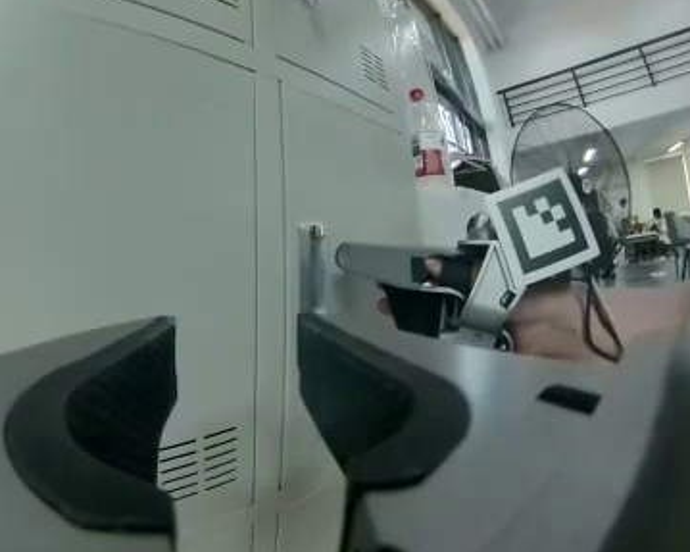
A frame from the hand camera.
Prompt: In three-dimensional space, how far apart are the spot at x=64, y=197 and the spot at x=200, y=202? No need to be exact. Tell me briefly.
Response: Looks like 10 cm.

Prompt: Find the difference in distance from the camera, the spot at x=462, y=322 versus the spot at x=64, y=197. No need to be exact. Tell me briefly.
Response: Estimated 11 cm.

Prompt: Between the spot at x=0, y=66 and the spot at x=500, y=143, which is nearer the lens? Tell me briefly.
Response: The nearer one is the spot at x=0, y=66.

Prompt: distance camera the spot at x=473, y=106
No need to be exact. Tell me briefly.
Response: The camera is 451 cm from the spot at x=473, y=106.

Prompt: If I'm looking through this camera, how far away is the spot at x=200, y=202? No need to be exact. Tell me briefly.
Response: The spot at x=200, y=202 sits about 19 cm away.

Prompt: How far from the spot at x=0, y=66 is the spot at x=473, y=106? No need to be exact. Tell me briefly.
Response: 574 cm

